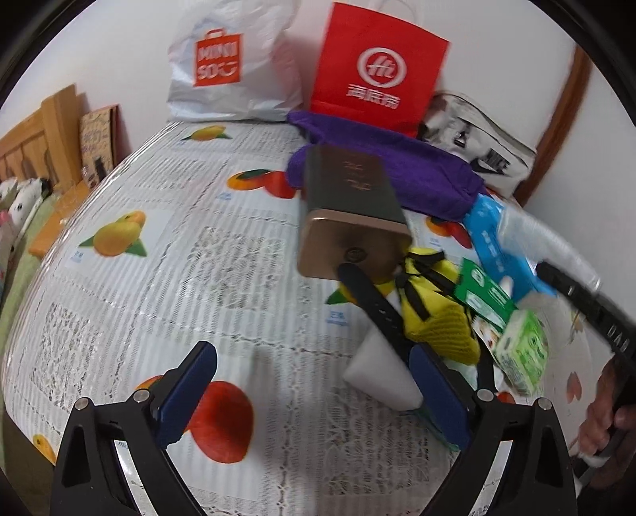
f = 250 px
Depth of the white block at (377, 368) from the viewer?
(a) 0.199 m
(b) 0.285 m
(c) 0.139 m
(c) 0.139 m
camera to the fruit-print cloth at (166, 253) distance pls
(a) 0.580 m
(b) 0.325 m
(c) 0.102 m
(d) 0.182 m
(d) 0.182 m
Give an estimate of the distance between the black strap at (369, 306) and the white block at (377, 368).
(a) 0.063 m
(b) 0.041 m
(b) 0.041 m
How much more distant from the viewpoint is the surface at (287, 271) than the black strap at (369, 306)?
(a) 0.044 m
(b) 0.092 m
(a) 0.044 m
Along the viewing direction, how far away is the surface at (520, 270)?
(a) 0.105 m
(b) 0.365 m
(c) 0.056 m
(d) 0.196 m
(d) 0.196 m
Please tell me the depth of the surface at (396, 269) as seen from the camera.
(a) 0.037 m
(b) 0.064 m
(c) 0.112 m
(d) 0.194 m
(d) 0.194 m
